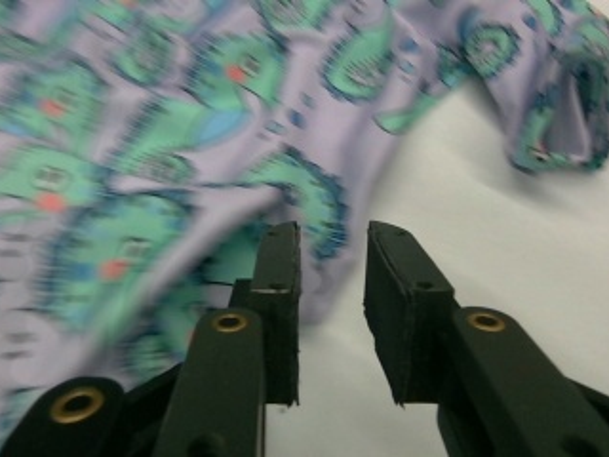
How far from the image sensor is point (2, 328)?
0.447ft

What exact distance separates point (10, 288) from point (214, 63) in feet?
0.43

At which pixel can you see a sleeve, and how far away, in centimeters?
[568, 94], 18.2 centimeters

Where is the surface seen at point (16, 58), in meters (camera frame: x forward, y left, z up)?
(0.211, 0.150, 0.089)

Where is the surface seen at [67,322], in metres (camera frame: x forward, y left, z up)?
(0.134, 0.078, -0.031)

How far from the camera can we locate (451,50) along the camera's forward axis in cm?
22.3

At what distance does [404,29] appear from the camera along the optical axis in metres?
0.24

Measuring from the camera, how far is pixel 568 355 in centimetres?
14.1

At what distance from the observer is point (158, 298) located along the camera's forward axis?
0.13m

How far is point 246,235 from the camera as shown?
0.15m

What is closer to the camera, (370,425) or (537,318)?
(370,425)

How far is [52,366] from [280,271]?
81 mm

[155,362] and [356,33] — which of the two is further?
[356,33]

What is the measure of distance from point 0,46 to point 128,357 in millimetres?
197

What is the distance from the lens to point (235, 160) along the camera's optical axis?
179mm

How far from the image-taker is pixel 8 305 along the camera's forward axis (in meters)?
0.14

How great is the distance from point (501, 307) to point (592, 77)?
10.9 cm

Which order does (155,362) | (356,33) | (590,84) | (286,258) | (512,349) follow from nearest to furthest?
(512,349) → (286,258) → (155,362) → (590,84) → (356,33)
